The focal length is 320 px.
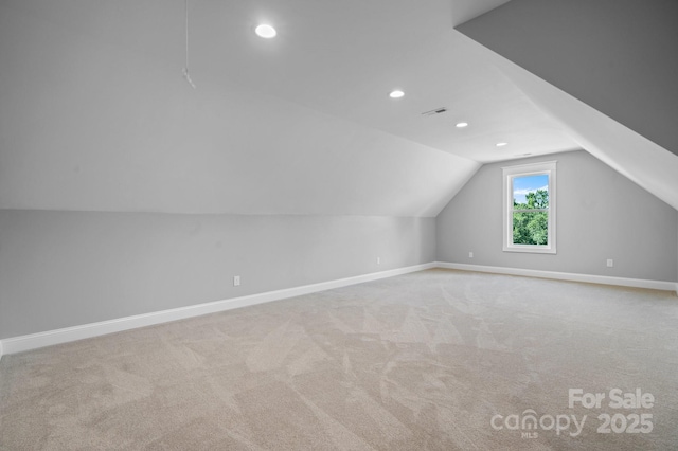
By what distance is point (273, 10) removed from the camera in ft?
6.62

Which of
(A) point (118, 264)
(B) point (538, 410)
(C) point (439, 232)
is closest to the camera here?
(B) point (538, 410)

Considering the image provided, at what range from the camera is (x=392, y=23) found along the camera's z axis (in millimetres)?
2180

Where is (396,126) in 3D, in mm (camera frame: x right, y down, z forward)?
(780, -1339, 4387)

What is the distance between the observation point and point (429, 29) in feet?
7.39

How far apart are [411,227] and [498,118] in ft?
12.5

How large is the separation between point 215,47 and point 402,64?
4.87ft

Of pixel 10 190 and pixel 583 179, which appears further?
pixel 583 179

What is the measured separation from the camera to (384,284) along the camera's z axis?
6121mm

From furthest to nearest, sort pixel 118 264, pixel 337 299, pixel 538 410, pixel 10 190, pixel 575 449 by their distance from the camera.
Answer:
1. pixel 337 299
2. pixel 118 264
3. pixel 10 190
4. pixel 538 410
5. pixel 575 449

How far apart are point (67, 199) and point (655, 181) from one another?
19.9ft

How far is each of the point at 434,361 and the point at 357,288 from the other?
10.1 feet

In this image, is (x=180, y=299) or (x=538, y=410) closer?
(x=538, y=410)

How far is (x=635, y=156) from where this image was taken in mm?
2697

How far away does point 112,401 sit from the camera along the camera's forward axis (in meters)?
2.11

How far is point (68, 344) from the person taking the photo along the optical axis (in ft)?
10.2

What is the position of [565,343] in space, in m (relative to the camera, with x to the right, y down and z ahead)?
(2.16, 1.13, 3.10)

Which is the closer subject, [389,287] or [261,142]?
[261,142]

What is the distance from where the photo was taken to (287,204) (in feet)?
16.2

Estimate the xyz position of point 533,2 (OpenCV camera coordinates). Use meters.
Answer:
(1.15, -1.32, 1.92)

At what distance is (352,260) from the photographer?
6.20m

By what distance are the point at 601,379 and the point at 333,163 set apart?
3663 mm

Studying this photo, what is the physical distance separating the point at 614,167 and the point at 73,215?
7.37 metres
